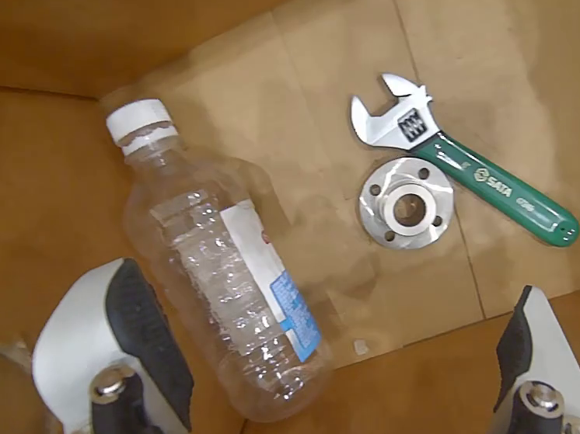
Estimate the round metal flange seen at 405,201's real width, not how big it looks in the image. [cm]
Roughly 5.5 cm
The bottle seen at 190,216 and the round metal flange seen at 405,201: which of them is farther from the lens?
The round metal flange
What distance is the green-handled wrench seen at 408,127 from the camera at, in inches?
Roughly 8.2 in
